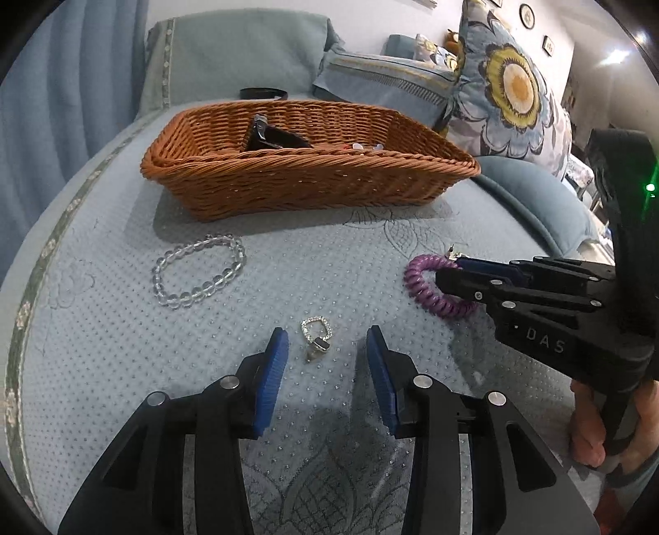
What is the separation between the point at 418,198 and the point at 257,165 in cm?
16.3

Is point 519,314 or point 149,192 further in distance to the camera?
point 149,192

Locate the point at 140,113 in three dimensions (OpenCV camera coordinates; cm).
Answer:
(-74.0, -62.4, 63.3)

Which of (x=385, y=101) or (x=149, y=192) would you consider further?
(x=385, y=101)

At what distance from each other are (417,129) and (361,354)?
27.5cm

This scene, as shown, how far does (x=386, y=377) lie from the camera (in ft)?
0.265

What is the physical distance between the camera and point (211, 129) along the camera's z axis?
0.793 ft

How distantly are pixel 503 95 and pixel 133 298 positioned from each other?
22.91 inches

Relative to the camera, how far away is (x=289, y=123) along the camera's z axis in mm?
271

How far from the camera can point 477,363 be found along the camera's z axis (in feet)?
0.416

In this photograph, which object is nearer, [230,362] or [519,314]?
[519,314]

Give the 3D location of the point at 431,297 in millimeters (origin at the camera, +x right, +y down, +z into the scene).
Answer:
(64, 16, 149)

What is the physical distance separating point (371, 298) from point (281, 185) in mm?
97

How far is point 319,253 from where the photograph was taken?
171mm

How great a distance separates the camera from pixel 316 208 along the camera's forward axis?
207mm

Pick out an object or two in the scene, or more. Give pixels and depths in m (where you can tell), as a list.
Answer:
- bead bracelet [200,270]
- earring [316,338]: 0.126 m
- basket [309,185]: 0.177 m

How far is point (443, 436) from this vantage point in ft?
0.168

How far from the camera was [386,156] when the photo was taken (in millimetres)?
159
